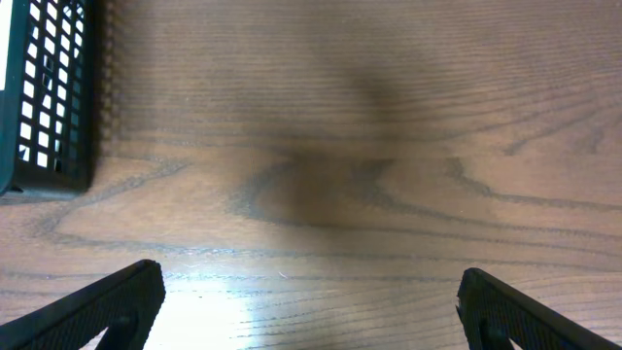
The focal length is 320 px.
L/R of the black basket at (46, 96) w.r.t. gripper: Left
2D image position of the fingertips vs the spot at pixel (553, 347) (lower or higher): Higher
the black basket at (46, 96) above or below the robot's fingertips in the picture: Above
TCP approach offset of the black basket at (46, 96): 4.5 inches
